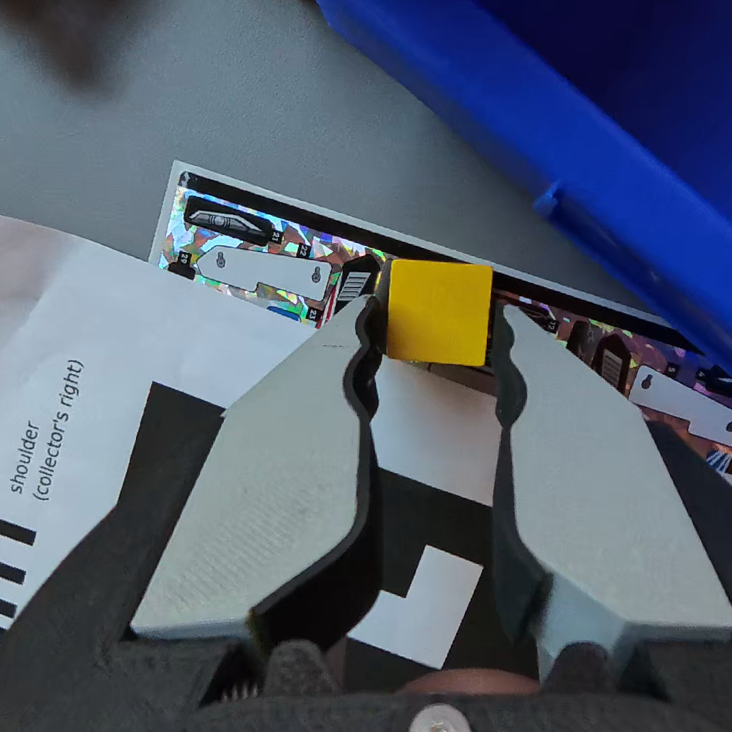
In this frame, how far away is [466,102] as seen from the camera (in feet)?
0.335

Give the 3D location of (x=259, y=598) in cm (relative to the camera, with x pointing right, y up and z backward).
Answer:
(-1.2, -2.7, -6.8)

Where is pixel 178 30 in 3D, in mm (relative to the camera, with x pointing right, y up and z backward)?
(-50, 92, -158)

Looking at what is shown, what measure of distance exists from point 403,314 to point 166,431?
0.289 feet

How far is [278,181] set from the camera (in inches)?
6.30

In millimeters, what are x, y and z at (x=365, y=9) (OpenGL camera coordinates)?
(1, 67, -102)

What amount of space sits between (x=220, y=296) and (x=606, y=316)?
11.2cm

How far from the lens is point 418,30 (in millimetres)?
100

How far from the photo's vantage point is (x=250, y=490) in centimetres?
8.3

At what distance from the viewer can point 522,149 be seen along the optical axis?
101mm

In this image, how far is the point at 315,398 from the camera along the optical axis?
3.98 inches

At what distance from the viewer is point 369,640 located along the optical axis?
0.177 m

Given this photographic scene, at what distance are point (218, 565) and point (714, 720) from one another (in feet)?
0.190

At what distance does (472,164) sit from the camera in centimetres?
15.0

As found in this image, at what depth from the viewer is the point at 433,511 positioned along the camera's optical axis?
0.547 feet
